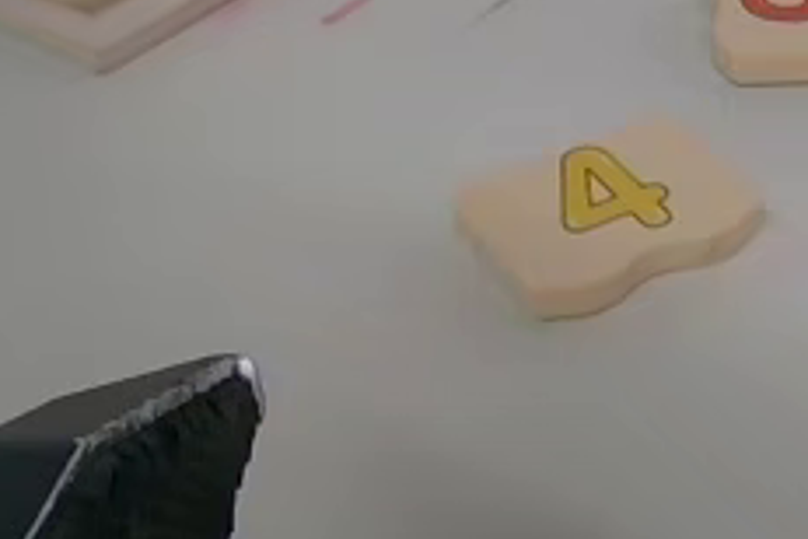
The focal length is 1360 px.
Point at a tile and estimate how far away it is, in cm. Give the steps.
Pixel: (578, 225)
Edge pixels: (486, 261), (742, 175)
Apparent size = √((742 − 486)² + (261 − 175)²) = 270 px
Actual size ≈ 3.8 cm
Distance = focal length × actual size / apparent size = 1360 × 3.8 / 270 = 19.1 cm
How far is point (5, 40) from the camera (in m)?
0.223
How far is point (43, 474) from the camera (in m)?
0.070
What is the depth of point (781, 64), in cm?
20.9
